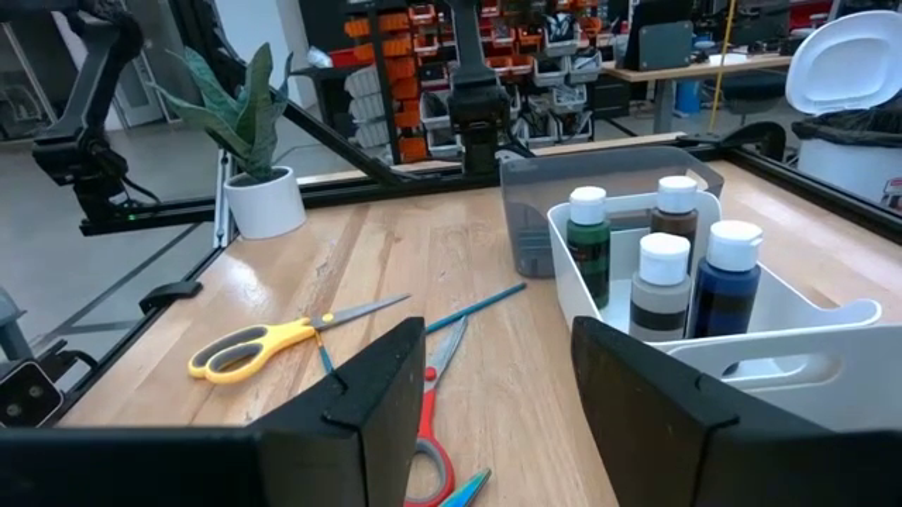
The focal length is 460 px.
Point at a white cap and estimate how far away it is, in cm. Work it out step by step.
Pixel: (734, 241)
Opposite edges: (730, 271), (738, 221)
Size in pixels = sqrt((738 - 730)**2 + (271 - 221)**2) = 51 px
Actual size ~ 3.1 cm
Distance from the camera = focal length * actual size / size in pixels = 460 * 3.1 / 51 = 28.0 cm
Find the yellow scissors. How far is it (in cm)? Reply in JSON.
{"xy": [251, 344], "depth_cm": 38.9}
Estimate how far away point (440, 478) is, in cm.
25.9
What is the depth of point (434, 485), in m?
0.26
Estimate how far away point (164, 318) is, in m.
0.46
